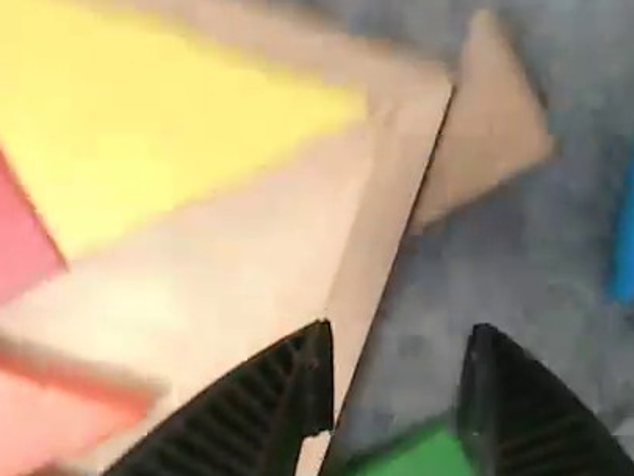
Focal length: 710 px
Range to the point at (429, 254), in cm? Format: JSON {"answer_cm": 16.0}
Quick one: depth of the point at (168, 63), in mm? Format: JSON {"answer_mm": 148}
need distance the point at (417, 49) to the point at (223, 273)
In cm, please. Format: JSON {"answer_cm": 6.5}
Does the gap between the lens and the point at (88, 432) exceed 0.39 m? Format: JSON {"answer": false}
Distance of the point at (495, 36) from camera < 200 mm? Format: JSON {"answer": true}
